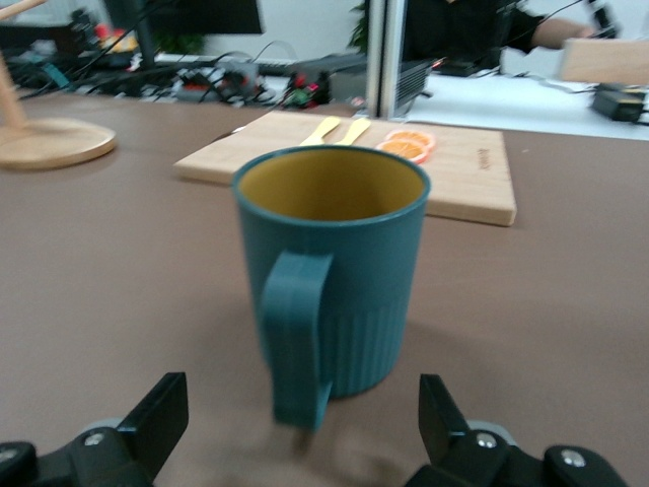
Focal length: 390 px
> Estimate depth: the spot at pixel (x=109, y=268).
Somewhere near 0.274 m.
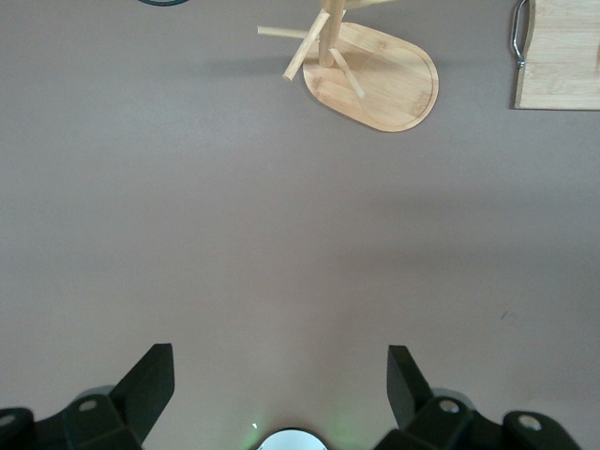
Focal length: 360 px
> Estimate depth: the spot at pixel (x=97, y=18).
Somewhere near 0.573 m.
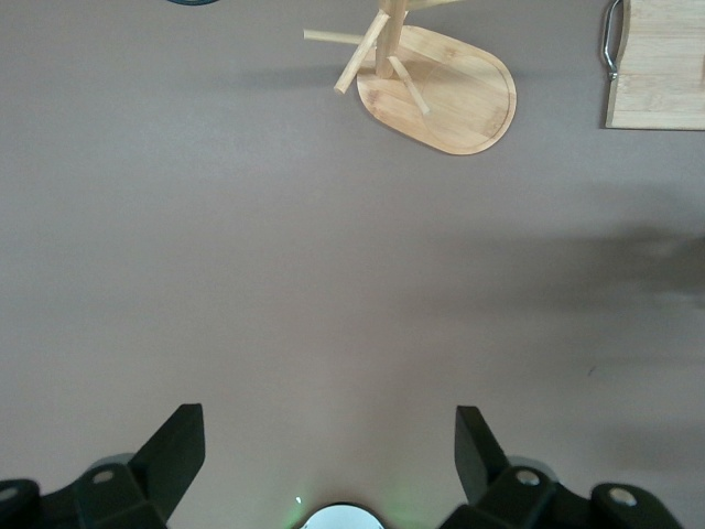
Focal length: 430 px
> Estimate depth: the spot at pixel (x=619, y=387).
Somewhere near 0.663 m.
